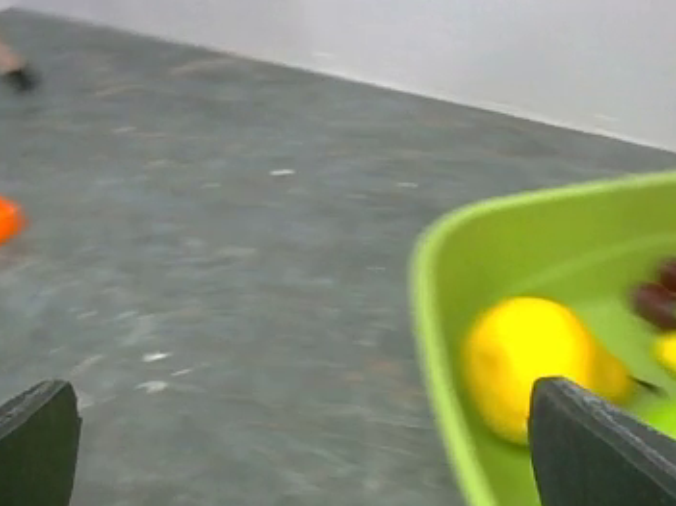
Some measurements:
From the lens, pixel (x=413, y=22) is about 69.5 cm away.
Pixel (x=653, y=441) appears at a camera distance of 10.8 cm.
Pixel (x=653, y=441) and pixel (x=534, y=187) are 51.9 cm apart.
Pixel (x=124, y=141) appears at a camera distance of 69.3 cm.
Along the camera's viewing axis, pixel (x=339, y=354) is 49.4 cm out.
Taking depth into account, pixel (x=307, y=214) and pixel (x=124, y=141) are 19.3 cm apart.
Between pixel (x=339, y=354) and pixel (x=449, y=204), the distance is 16.3 cm.
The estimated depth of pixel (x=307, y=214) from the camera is 60.1 cm.
